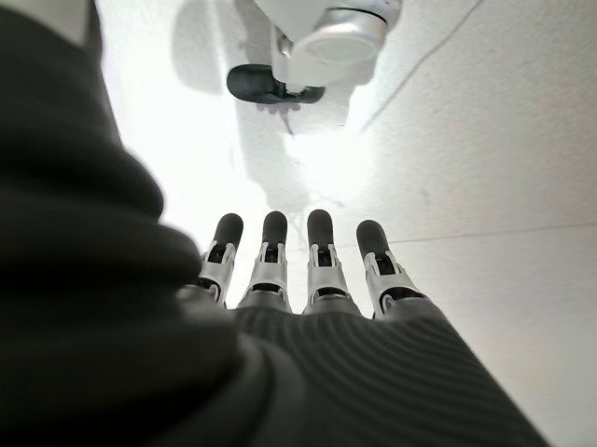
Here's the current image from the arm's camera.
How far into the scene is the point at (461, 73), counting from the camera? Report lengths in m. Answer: 0.466 metres
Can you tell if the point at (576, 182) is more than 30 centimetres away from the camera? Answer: yes
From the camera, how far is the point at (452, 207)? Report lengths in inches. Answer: 21.3 inches
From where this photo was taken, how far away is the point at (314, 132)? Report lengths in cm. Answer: 52.2 centimetres
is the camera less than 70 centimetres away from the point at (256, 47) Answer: yes
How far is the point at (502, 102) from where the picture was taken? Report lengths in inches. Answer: 18.7 inches
